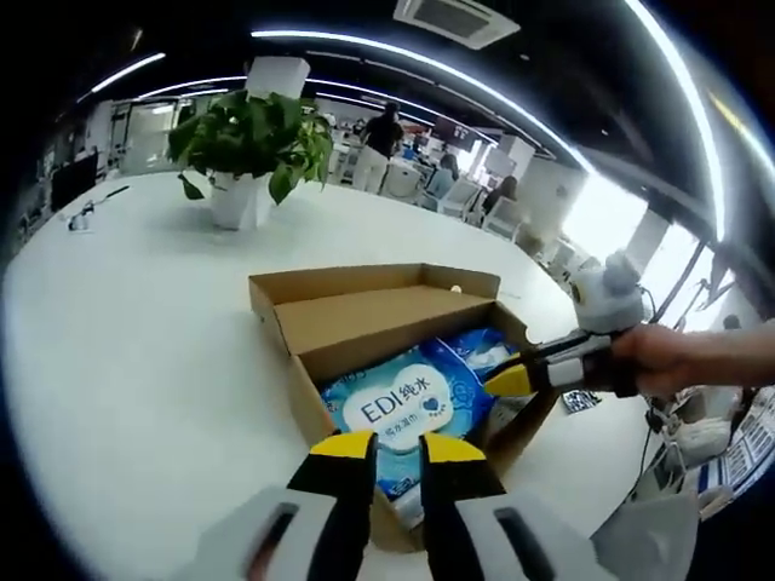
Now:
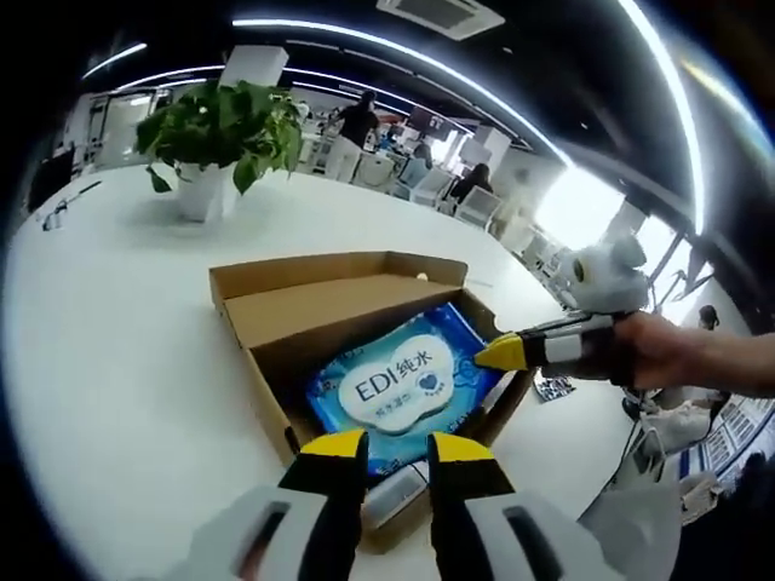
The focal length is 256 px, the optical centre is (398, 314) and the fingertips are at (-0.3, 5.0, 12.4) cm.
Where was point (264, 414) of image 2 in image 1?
[304, 418]
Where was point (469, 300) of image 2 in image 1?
[501, 313]
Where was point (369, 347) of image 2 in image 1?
[410, 357]
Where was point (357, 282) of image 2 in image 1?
[395, 293]
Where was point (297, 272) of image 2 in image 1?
[339, 282]
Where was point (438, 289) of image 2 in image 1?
[473, 302]
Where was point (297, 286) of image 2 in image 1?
[340, 295]
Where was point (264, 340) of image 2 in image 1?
[312, 347]
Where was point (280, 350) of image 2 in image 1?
[325, 357]
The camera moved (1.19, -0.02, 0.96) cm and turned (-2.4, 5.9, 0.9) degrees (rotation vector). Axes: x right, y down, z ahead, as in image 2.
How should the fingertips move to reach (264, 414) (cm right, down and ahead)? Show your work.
In image 1: (304, 418)
Lens distortion: too large to triangulate
Depth ≈ 15.5 cm
Right of the camera ≈ -9.6 cm
Down from the camera ≈ 7.1 cm
Offset = (right, down, depth) - fingertips = (-9.6, 7.1, 15.5) - (-0.3, 5.0, 12.4) = (-9.3, 2.1, 3.1) cm
Would closing now pinch that exact spot? no
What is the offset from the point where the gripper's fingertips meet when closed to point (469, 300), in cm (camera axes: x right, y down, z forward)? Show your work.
In image 1: (501, 313)
Lens distortion: small
Without the rotation = (501, 313) rotated by (2.4, -5.9, -0.9) degrees = (471, 301)
Parallax in x = 471 - 469 = 2 px, too small to triangulate
Depth ≈ 34.3 cm
Right of the camera ≈ 9.7 cm
Down from the camera ≈ -1.9 cm
Offset = (right, down, depth) - fingertips = (9.7, -1.9, 34.3) - (-0.3, 5.0, 12.4) = (10.0, -6.9, 21.9) cm
Would closing now pinch that exact spot? no
